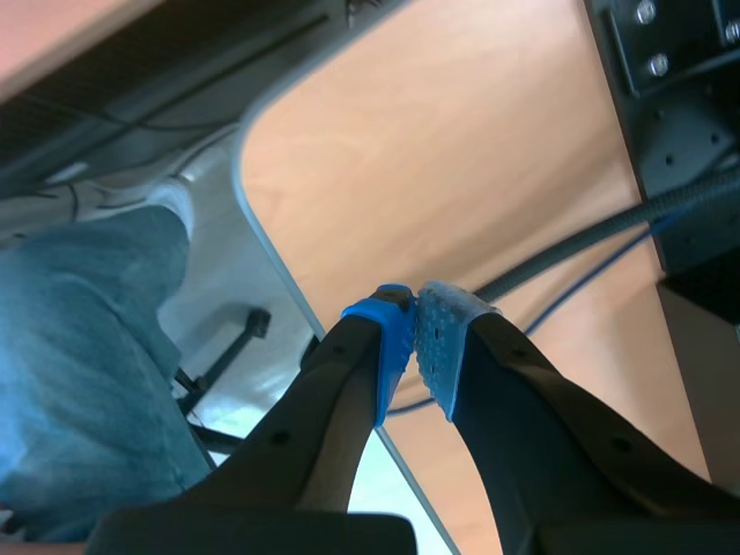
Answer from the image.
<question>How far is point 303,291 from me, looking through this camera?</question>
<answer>31.5 cm</answer>
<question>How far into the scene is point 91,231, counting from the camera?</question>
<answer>64.3 cm</answer>
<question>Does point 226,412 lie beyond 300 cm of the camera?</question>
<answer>no</answer>
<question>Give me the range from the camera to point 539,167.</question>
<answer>29.3 cm</answer>
